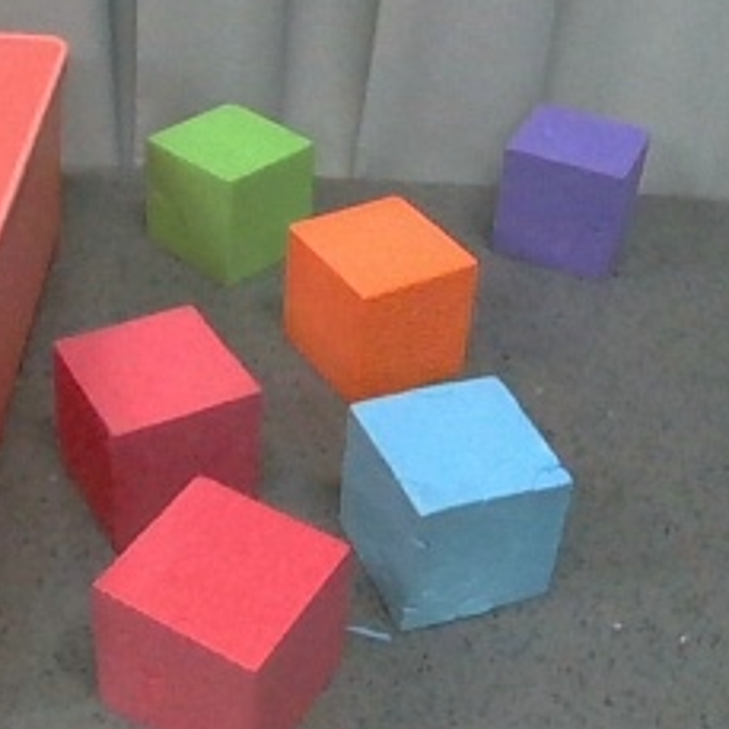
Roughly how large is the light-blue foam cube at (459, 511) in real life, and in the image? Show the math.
Physical size ~ 8.3 cm
Edge pixels: (430, 385), (483, 611)
Size in pixels = sqrt((483 - 430)**2 + (611 - 385)**2) = 232 px
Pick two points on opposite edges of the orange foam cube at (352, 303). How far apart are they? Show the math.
Physical size ~ 9.2 cm
Edge pixels: (284, 321), (475, 273)
Size in pixels = sqrt((475 - 284)**2 + (321 - 273)**2) = 197 px
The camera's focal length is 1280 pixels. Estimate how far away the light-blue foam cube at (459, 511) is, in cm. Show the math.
Depth = focal length * physical size / size in pixels = 1280 * 8.3 / 232 = 45.8 cm
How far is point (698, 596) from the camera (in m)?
0.47
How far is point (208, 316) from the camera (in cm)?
61.0
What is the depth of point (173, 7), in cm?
66.6
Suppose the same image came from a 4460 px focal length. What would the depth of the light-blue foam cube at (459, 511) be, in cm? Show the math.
Depth = focal length * physical size / size in pixels = 4460 * 8.3 / 232 = 159.6 cm
